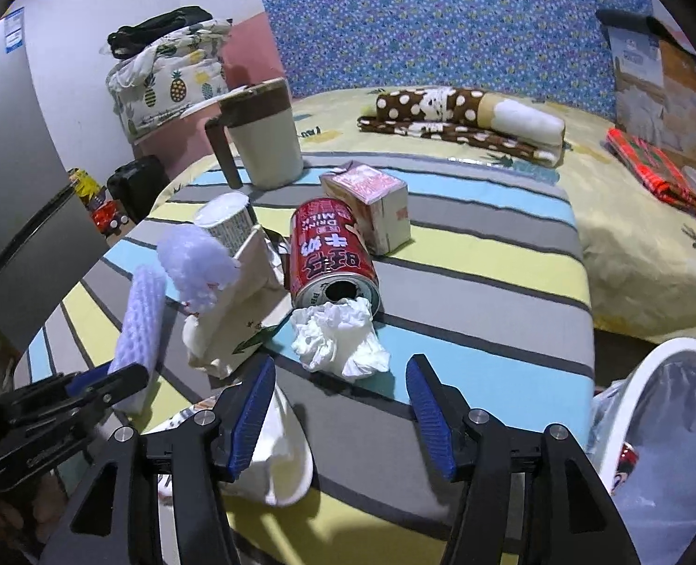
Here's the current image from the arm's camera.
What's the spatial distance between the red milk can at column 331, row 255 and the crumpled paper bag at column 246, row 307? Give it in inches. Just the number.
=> 2.7
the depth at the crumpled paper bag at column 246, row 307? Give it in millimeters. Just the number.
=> 179
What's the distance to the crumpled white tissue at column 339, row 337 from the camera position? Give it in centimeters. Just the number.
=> 13.4
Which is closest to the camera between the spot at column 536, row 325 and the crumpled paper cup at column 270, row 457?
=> crumpled paper cup at column 270, row 457
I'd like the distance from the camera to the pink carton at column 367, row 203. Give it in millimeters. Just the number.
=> 187
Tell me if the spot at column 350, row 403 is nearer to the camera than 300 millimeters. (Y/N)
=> Y
